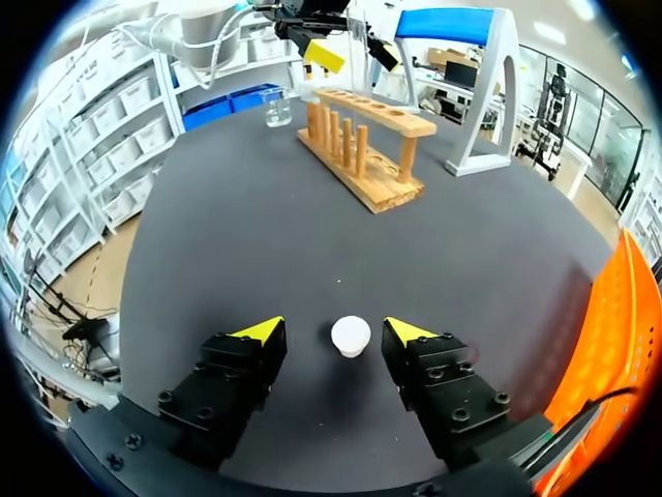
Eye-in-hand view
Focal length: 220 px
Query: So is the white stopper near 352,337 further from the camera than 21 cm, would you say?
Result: No.
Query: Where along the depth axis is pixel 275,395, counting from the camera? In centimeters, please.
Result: 10.7 cm.
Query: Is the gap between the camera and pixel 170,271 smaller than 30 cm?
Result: Yes.
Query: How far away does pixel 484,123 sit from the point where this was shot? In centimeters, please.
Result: 254.6 cm.
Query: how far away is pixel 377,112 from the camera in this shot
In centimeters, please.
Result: 18.7 cm.
